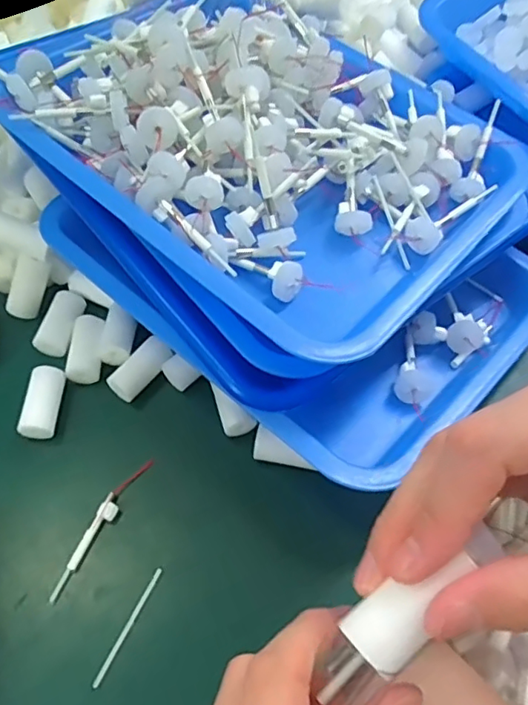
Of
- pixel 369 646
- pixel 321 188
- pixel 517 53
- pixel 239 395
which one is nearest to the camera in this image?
pixel 369 646

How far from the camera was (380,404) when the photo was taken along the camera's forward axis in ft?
1.089

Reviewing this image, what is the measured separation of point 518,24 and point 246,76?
0.862 ft

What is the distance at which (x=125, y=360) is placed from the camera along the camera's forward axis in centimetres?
34.9

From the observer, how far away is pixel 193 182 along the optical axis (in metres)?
0.307

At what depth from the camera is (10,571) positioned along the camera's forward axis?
0.295 metres

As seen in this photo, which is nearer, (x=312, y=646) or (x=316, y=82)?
(x=312, y=646)

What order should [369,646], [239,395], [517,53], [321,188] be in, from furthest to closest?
[517,53] → [321,188] → [239,395] → [369,646]

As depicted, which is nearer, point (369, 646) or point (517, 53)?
point (369, 646)

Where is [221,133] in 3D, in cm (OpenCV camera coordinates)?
(-2.3, -11.9, 31.2)

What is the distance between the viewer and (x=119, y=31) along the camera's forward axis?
0.368 meters

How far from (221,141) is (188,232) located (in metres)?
0.058

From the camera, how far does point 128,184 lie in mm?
316

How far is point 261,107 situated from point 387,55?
0.178 meters

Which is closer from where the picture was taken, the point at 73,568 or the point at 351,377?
the point at 73,568

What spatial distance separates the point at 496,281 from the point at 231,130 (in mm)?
204

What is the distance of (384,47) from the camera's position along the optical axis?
45.8 cm

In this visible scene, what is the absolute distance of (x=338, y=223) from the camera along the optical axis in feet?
1.078

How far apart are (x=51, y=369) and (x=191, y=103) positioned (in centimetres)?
17.6

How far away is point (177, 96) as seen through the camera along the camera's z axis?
1.058 feet

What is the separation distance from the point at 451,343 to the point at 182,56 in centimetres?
22.9

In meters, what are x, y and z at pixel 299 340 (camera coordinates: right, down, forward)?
(0.017, -0.005, 0.272)

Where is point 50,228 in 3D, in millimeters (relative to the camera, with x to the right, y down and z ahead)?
(-133, -77, 354)
